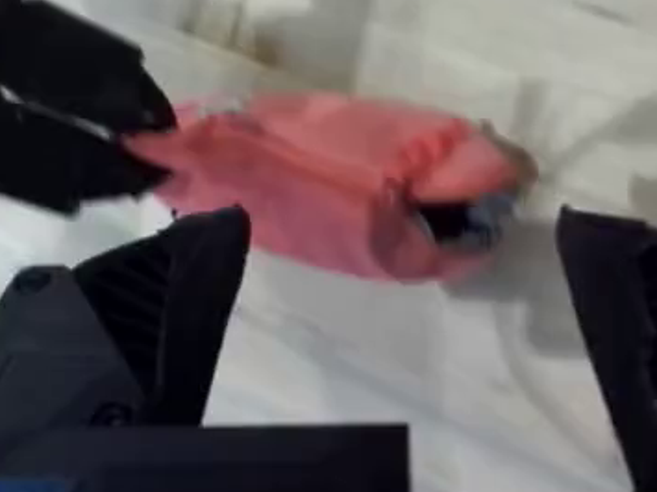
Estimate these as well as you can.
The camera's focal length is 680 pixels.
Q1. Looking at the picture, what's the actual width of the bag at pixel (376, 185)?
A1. That'd be about 94 millimeters.

